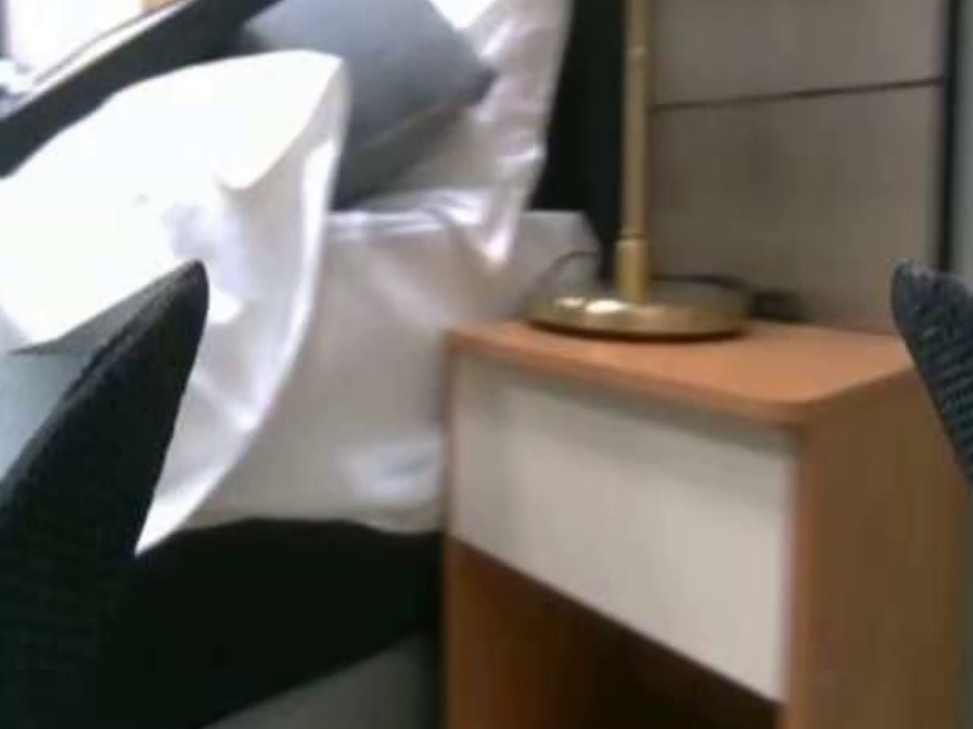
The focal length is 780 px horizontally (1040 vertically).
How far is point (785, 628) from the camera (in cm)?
55.7
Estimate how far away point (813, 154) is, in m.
0.854
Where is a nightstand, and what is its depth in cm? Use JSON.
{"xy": [704, 546], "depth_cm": 59.7}
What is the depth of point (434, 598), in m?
0.863
